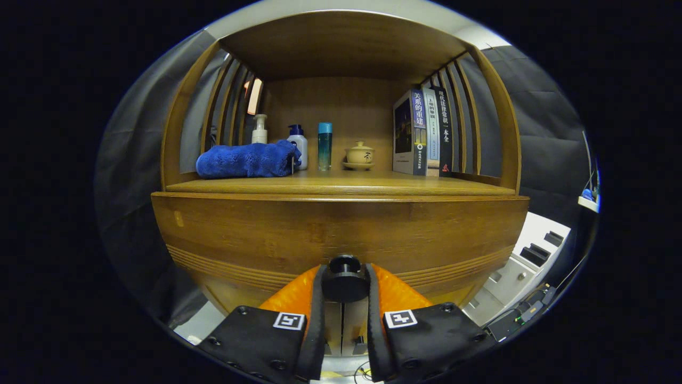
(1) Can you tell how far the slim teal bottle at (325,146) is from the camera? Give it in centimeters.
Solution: ~43.8 centimeters
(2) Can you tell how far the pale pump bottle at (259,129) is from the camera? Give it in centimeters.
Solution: ~40.7 centimeters
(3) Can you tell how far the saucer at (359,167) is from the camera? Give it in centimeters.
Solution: ~45.0 centimeters
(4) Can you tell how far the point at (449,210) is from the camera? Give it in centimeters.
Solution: ~16.1 centimeters
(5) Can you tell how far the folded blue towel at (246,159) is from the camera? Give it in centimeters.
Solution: ~22.8 centimeters
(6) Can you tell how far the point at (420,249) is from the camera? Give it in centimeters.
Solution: ~17.0 centimeters
